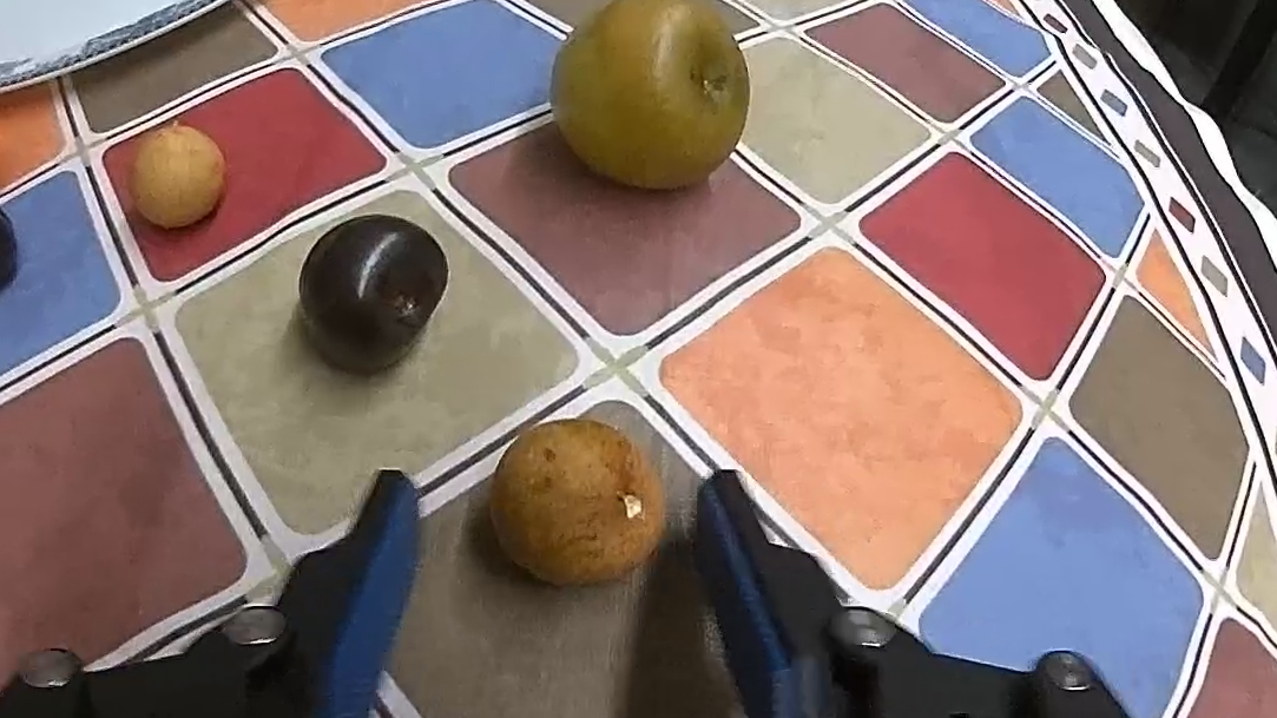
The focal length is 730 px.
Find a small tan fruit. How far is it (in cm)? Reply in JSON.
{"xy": [178, 177], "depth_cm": 15.2}
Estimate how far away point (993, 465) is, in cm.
13.9
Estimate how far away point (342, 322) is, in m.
0.132
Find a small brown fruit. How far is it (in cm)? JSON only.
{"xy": [574, 502], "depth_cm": 10.6}
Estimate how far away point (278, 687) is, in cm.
6.9
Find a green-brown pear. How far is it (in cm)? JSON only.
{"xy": [651, 90], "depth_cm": 15.4}
